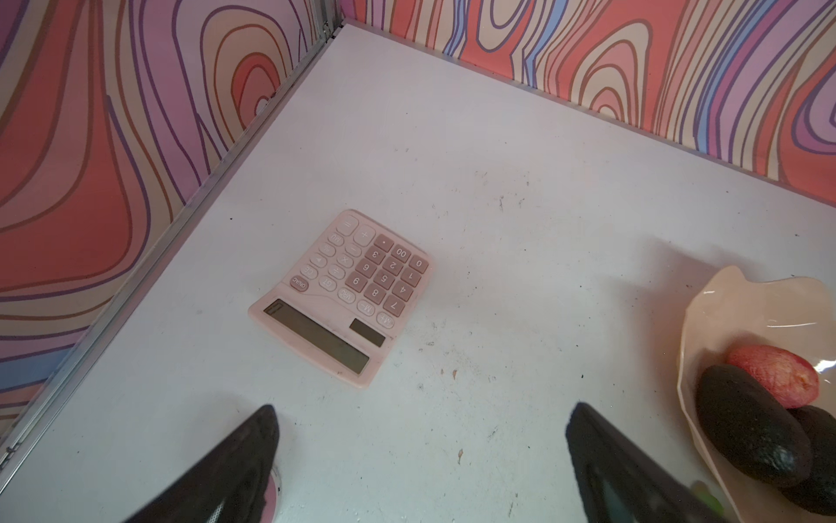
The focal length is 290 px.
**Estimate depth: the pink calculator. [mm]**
~271 mm

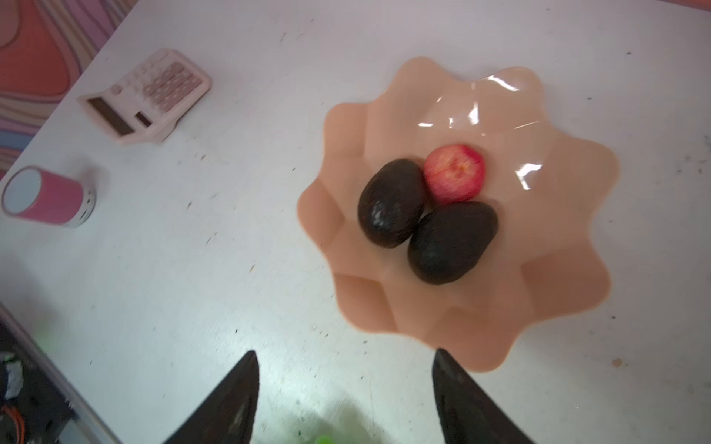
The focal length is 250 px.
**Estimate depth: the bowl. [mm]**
~205 mm

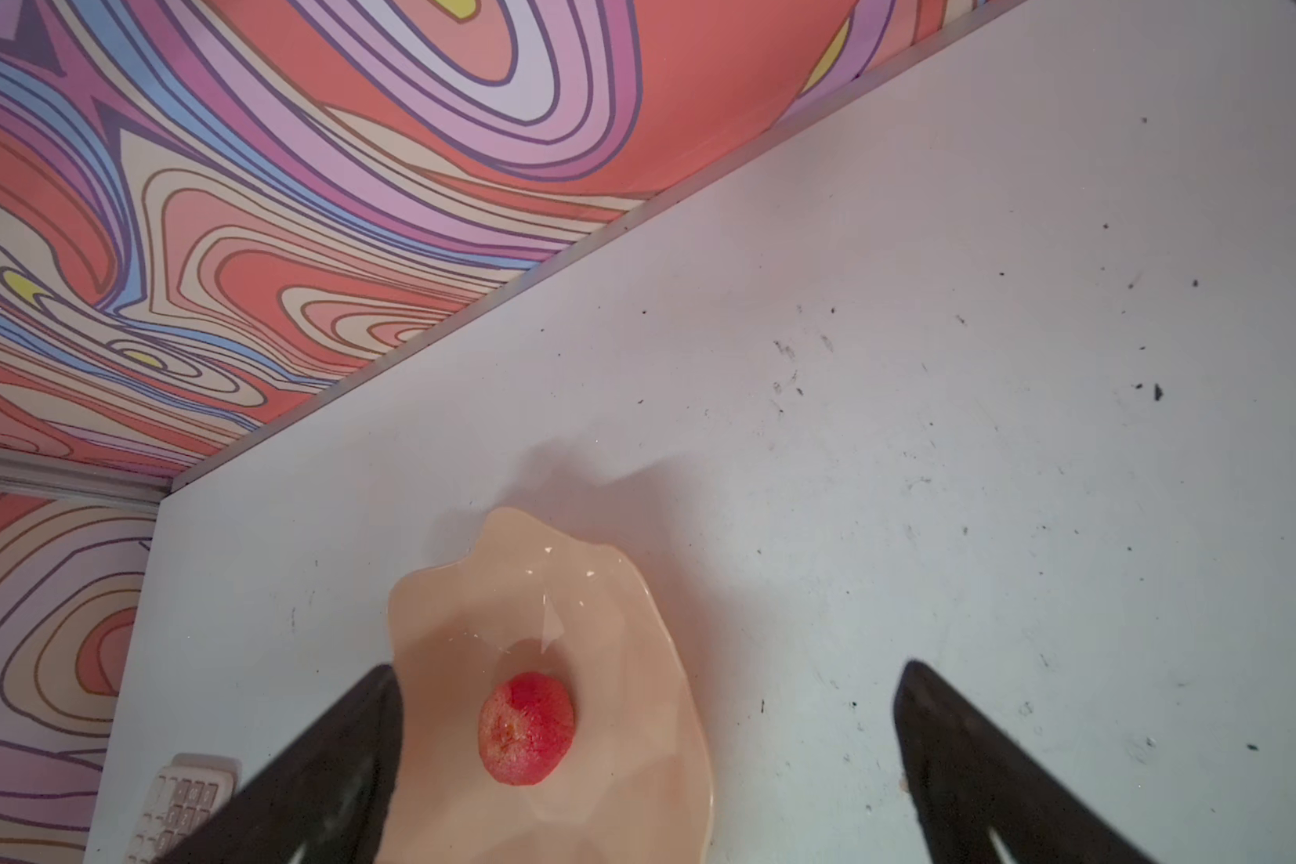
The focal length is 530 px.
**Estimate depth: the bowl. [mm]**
~357 mm

